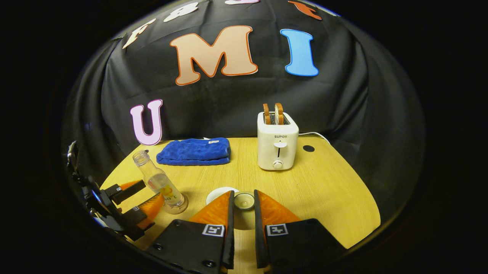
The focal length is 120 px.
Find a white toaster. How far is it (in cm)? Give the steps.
Pixel: (276, 135)
Edges: (257, 140), (296, 140)
Span in pixels = 296 - 257 = 39 px
Physical span: about 11.9 cm
Distance from the camera = focal length * physical span / span in pixels = 120 * 11.9 / 39 = 36.6 cm
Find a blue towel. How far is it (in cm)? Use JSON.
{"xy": [192, 151], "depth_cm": 51.5}
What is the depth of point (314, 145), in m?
0.538
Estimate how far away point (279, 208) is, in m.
0.098
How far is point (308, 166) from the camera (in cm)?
40.5
